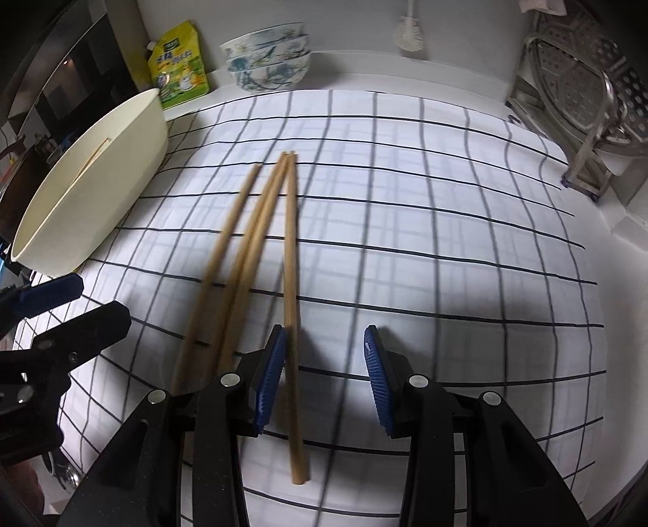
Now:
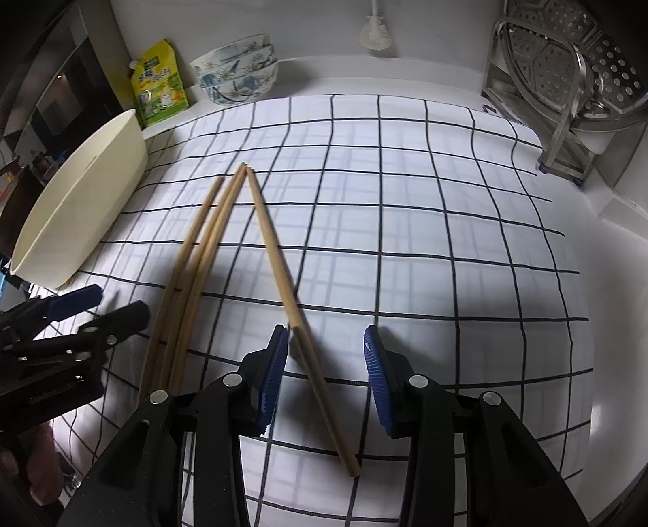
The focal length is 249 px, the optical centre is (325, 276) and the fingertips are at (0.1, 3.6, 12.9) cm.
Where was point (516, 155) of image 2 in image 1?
[544, 169]
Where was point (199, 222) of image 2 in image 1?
[237, 211]
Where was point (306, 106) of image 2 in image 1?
[349, 100]
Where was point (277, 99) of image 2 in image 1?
[315, 91]
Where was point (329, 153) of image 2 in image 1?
[375, 151]
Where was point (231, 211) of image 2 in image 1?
[277, 201]
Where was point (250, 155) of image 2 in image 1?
[289, 145]
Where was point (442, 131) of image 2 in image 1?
[481, 140]
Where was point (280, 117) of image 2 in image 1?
[319, 109]
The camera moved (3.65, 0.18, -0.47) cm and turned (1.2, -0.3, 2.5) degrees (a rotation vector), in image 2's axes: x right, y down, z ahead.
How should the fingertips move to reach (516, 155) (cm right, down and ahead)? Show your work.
In image 1: (544, 169)
Lens distortion: too large to triangulate
Depth by eye ~ 17.7 cm
Right of the camera ~ 19.8 cm
Down from the camera ~ -12.5 cm
Offset = (right, down, depth) - fingertips = (19.8, -12.5, 17.7) - (0.1, 3.6, 12.9) = (19.7, -16.1, 4.8) cm
Between the fingers? no
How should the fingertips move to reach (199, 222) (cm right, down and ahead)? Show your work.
In image 1: (237, 211)
Lens distortion: too large to triangulate
Depth by eye ~ 18.2 cm
Right of the camera ~ -10.3 cm
Down from the camera ~ -4.4 cm
Offset = (right, down, depth) - fingertips = (-10.3, -4.4, 18.2) - (0.1, 3.6, 12.9) = (-10.4, -8.0, 5.3) cm
Between the fingers? no
